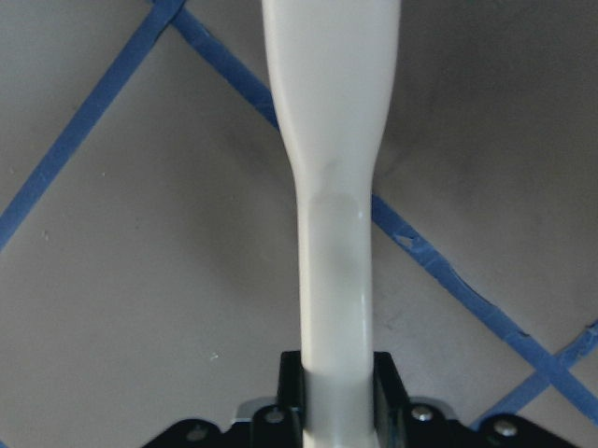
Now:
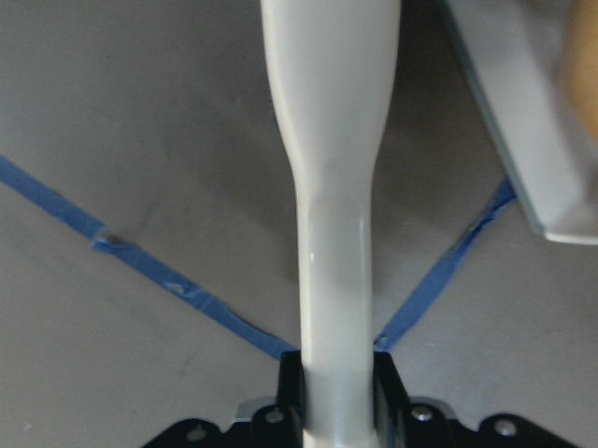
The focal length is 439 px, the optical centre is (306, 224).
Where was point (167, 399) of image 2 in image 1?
hidden
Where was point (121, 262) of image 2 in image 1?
hidden
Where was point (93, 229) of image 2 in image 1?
hidden
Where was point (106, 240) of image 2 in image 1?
hidden
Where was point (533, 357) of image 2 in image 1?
out of view
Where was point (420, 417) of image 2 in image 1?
on the gripper
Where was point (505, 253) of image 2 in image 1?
out of view
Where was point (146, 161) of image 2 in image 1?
hidden
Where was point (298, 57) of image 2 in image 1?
moved
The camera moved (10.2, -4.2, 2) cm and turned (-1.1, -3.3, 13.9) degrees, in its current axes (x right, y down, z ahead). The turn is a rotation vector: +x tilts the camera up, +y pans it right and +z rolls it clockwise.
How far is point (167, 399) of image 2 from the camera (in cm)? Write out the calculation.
Match in image 1: hidden, so can't triangulate
Estimated depth ≈ 22.2 cm
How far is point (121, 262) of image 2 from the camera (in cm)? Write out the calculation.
Match in image 1: hidden, so can't triangulate
Estimated depth ≈ 20.4 cm
